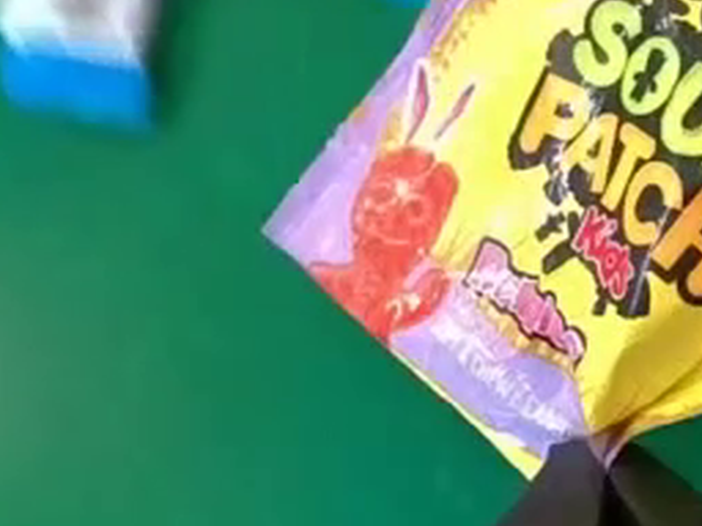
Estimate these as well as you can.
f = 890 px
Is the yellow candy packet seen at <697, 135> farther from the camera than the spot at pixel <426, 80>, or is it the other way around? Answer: spot at pixel <426, 80>
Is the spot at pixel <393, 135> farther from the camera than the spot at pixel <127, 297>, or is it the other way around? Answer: spot at pixel <127, 297>
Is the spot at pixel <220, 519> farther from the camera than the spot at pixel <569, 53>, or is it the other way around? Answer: spot at pixel <220, 519>
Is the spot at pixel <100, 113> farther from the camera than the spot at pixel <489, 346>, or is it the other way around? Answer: spot at pixel <100, 113>
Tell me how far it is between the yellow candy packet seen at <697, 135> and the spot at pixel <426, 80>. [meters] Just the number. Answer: 0.042
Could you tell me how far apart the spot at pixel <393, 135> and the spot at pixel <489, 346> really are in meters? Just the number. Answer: 0.035
